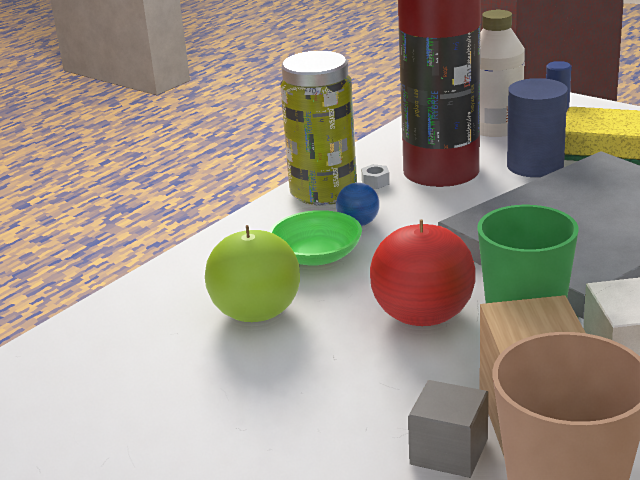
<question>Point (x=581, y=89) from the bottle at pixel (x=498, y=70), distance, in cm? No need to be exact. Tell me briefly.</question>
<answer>Straight line: 164 cm.</answer>
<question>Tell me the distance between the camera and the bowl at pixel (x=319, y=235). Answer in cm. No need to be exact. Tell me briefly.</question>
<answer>Approximately 98 cm.</answer>
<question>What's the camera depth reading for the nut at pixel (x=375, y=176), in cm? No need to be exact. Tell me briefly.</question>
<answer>Around 106 cm.</answer>
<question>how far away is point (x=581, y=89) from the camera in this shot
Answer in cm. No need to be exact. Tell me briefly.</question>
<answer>Looks like 268 cm.</answer>
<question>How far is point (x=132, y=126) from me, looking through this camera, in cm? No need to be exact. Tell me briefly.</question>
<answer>Around 346 cm.</answer>
